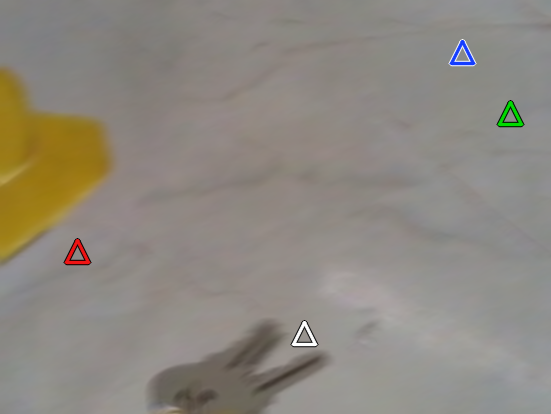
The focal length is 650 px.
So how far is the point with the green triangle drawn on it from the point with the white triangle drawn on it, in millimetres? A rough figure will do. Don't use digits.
eighty-seven millimetres
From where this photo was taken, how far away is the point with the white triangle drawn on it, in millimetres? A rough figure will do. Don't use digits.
two hundred two millimetres
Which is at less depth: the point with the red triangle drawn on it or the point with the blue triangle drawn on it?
the point with the blue triangle drawn on it
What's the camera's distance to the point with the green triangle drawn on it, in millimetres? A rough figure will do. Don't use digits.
one hundred fifty-seven millimetres
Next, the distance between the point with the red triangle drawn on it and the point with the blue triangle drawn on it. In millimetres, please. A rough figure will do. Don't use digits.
one hundred sixty-nine millimetres
